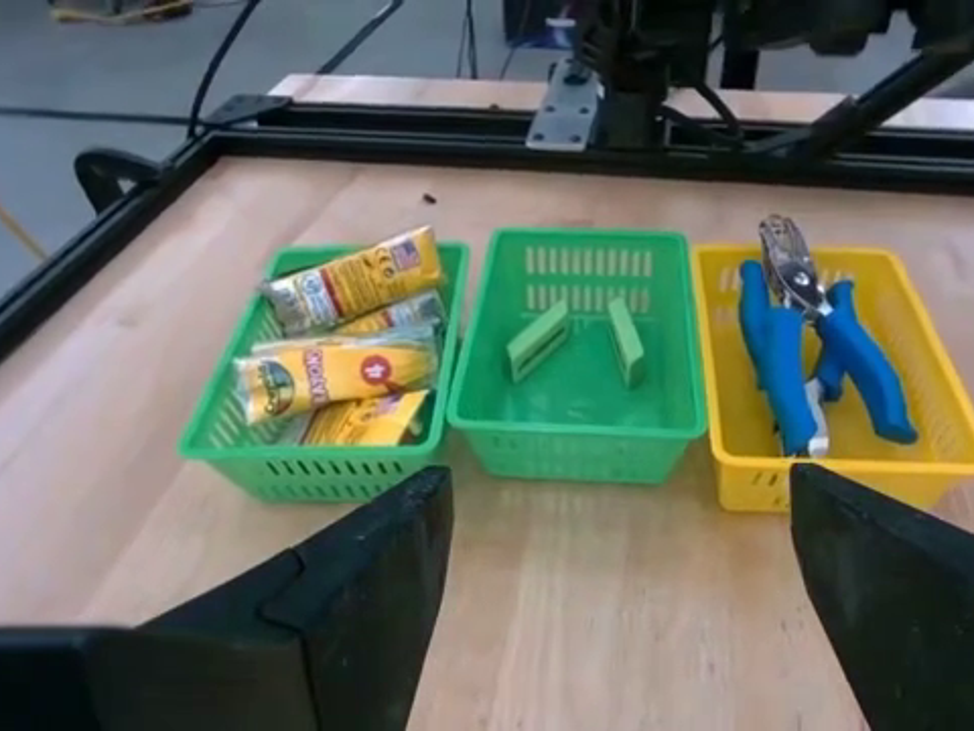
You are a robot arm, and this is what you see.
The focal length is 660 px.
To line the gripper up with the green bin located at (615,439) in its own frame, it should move 0.016 m to the right and 0.069 m down.
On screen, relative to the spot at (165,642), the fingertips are higher.
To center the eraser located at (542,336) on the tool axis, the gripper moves 0.018 m to the left and 0.054 m down.
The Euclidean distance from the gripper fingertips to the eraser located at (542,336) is 0.271 m.
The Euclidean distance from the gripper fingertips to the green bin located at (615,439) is 0.176 m.
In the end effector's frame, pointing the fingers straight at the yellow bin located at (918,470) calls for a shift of 0.136 m to the right and 0.071 m down.
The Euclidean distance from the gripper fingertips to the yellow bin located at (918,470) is 0.206 m.
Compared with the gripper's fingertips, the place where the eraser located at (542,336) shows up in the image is higher.
